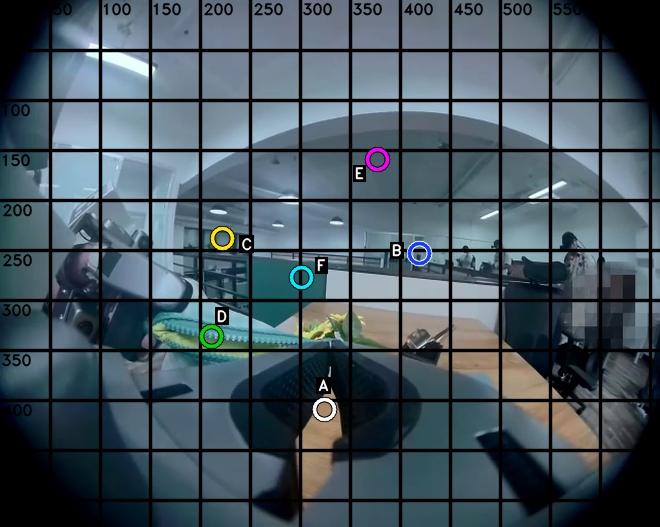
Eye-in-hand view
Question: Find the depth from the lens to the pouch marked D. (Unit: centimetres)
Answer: 8

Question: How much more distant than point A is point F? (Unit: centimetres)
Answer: 81

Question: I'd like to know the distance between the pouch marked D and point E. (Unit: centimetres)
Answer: 375

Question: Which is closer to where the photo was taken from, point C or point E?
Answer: point E

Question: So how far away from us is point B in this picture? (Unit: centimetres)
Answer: 436

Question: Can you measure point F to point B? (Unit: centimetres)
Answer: 443

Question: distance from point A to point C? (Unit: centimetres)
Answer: 555

